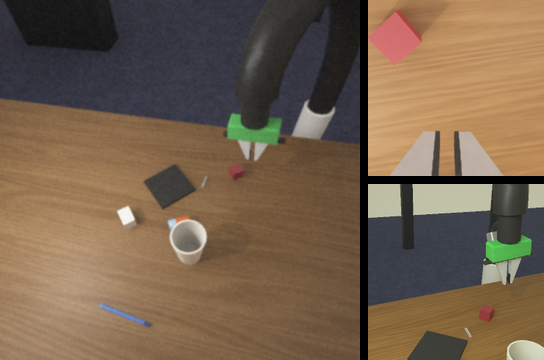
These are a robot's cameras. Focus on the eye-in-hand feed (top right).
does the block seen at (x=395, y=37) sit further than 20 cm away from the lens no
I want to know how far point (x=403, y=0) is from the camera. ~18.3 cm
Can you tell how far point (x=459, y=4) is from the camera? ~19.1 cm
